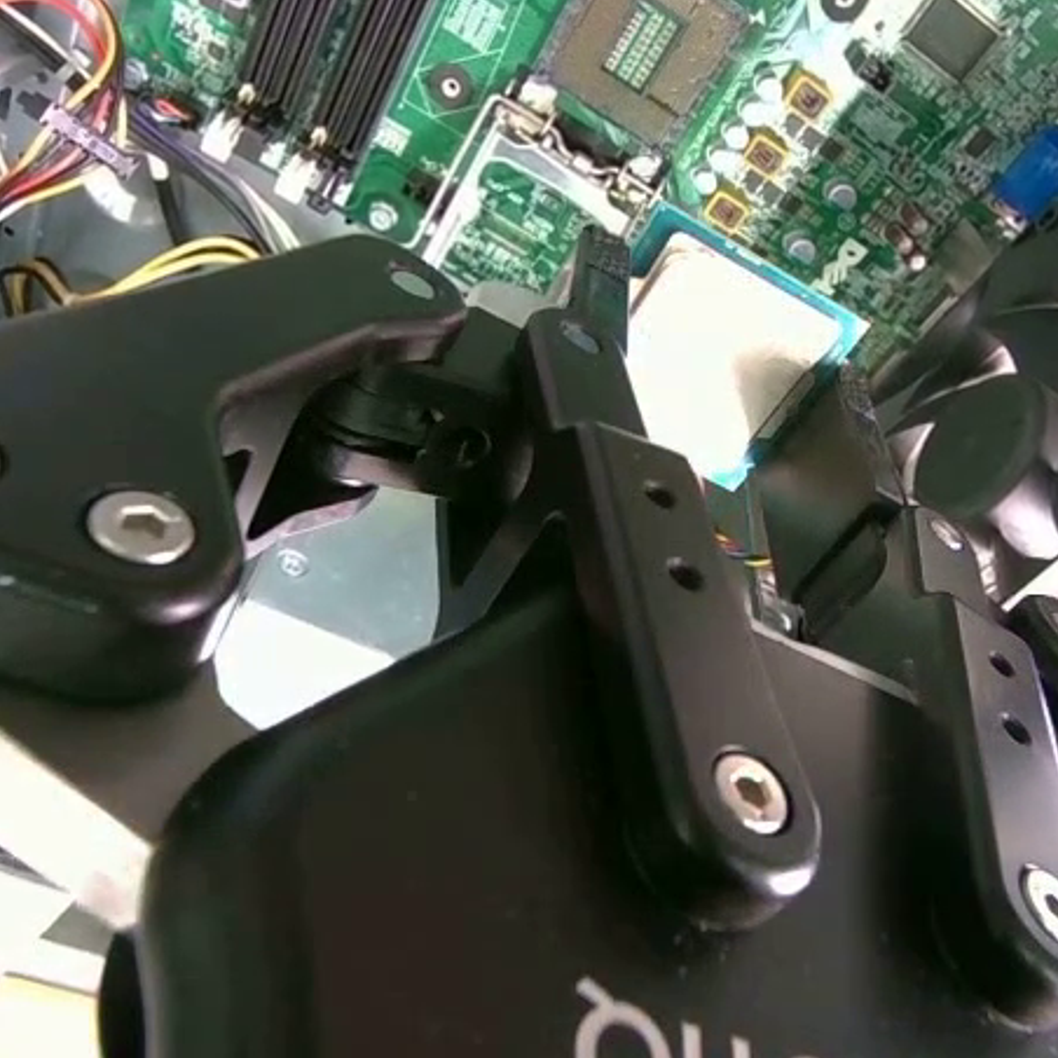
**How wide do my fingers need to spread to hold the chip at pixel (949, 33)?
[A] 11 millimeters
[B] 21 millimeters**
B

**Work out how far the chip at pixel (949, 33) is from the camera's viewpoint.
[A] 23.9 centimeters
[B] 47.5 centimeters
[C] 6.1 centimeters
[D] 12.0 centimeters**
A

